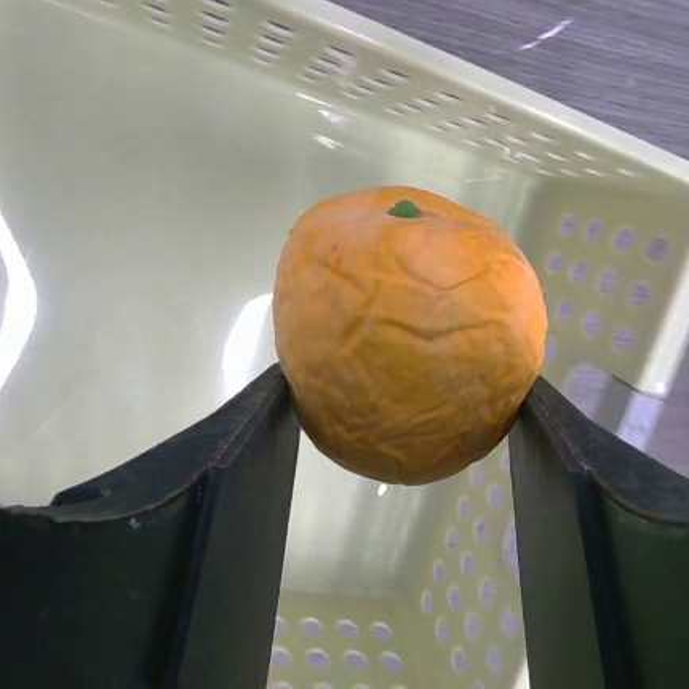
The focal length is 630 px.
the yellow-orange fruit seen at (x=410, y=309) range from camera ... 10.5cm
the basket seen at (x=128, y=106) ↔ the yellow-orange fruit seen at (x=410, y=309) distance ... 14.6cm
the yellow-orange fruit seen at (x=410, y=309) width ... 5.0cm
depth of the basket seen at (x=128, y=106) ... 19.9cm
